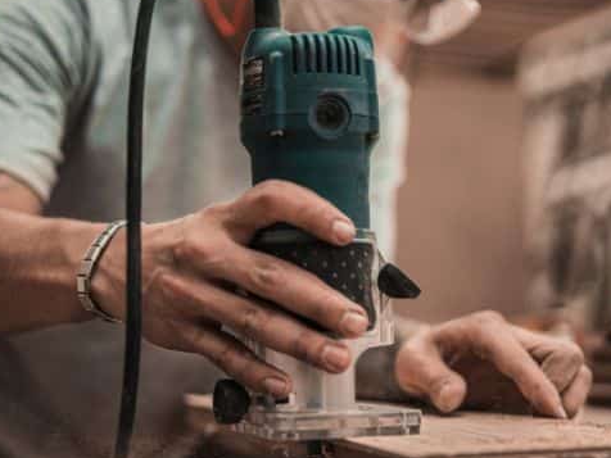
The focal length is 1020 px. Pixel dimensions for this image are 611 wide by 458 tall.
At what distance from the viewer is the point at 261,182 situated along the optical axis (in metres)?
0.57

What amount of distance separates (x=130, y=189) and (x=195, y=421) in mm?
282

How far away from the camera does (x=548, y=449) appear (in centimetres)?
48

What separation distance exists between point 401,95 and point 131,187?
650 mm

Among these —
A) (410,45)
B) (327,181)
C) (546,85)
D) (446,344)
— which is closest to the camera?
(327,181)

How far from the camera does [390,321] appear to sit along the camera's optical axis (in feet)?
1.90

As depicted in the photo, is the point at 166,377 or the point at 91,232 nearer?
the point at 91,232

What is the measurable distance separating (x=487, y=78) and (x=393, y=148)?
29cm

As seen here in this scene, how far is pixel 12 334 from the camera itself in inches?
34.9

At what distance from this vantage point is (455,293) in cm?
131

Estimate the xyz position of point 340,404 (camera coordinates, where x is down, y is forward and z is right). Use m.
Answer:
(0.10, 0.56, 0.02)

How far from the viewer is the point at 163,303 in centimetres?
60

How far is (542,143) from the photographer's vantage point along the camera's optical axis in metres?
2.04

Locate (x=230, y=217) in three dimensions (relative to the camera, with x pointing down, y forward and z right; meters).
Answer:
(-0.01, 0.56, -0.04)

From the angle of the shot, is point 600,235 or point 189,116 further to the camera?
point 600,235

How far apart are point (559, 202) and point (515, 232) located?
1.32 ft

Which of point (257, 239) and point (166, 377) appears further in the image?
point (166, 377)

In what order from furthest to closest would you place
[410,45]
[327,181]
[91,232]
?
[410,45]
[91,232]
[327,181]

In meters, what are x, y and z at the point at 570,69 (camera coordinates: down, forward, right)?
(-0.33, 2.12, 0.56)

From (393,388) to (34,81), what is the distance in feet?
1.31

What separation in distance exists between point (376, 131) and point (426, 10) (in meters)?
0.41

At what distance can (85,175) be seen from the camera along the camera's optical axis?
3.03ft

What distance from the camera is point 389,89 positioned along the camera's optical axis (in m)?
1.15
